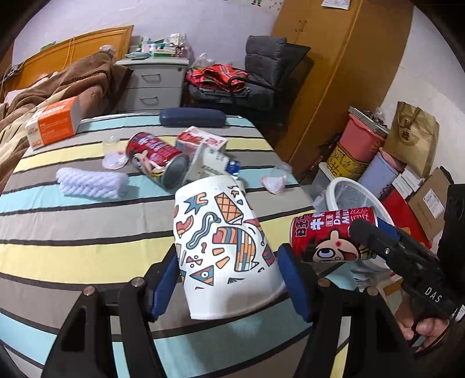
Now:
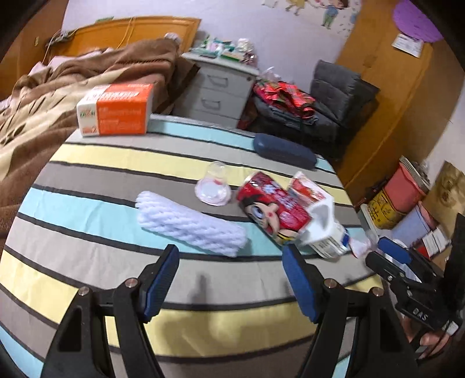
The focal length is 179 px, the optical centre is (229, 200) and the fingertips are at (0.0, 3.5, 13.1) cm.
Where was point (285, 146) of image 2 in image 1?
[189, 113]
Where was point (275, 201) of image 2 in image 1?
[146, 148]
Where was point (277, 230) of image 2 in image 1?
[151, 171]
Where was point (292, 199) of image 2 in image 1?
[163, 143]
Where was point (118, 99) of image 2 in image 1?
[51, 113]
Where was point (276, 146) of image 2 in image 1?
[180, 114]
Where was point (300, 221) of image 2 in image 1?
[165, 156]
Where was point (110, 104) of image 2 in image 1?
[46, 119]
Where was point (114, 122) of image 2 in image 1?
[51, 132]
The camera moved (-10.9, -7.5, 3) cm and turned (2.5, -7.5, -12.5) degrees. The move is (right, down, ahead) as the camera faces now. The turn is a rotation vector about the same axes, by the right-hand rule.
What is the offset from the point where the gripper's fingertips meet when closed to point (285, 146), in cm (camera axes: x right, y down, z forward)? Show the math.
Same point in image 1: (189, 113)
Lens distortion: too large to triangulate
Estimated depth ≈ 32.1 cm
Right of the camera ≈ 10.7 cm
Down from the camera ≈ -10.3 cm
From the fingertips = (right, down, depth) - fingertips = (10.7, -10.3, 32.1) - (0.0, 3.5, 13.1) = (10.7, -13.8, 19.0) cm
Between the fingers? no
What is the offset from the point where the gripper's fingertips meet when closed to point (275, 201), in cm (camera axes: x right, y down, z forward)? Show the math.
Same point in image 1: (146, 148)
Lens distortion: too large to triangulate
Estimated depth ≈ 18.3 cm
Right of the camera = (x - centre x) · depth / focal length = (275 - 229) · 18.3 / 179 = 4.7 cm
Down from the camera = (y - centre y) · depth / focal length = (201 - 200) · 18.3 / 179 = 0.1 cm
From the fingertips = (right, down, depth) - fingertips = (4.7, 0.1, 18.3) - (0.0, 3.5, 13.1) = (4.7, -3.4, 5.2) cm
Between the fingers? no
